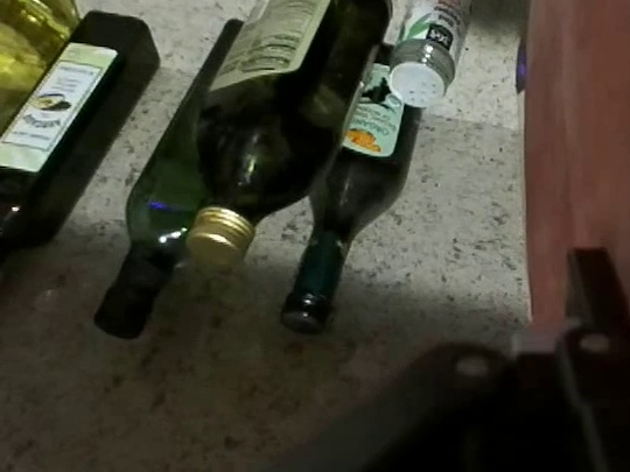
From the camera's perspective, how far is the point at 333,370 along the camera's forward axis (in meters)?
0.611

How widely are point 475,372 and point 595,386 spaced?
17 millimetres

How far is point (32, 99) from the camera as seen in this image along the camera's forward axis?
714 millimetres

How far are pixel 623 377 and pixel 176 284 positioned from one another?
570mm

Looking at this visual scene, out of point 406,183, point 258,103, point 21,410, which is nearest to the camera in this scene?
point 258,103

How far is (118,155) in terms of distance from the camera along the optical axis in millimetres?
744

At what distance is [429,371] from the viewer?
0.119m

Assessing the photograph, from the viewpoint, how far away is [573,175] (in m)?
0.153

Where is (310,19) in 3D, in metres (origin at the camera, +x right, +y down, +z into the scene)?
(-0.002, -0.142, 0.566)

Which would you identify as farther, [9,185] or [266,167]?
[9,185]

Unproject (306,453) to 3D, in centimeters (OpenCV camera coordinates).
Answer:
(-0.1, 2.6, 10.4)

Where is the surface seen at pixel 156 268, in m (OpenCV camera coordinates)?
(-0.104, 0.022, 0.616)

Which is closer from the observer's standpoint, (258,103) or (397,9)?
(258,103)

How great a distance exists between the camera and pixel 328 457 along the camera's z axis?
4.05 inches

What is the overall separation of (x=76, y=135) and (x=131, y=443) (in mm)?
245

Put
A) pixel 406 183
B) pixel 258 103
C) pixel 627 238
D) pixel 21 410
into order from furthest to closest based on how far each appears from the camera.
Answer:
pixel 406 183, pixel 21 410, pixel 258 103, pixel 627 238

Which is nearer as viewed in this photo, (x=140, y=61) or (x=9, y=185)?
(x=9, y=185)

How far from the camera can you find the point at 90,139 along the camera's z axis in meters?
0.720

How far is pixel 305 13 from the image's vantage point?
0.569m

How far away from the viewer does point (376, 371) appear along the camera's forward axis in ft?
1.987

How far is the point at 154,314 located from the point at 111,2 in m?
0.268

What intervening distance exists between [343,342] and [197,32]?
0.970 ft

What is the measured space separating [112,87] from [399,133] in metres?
0.240
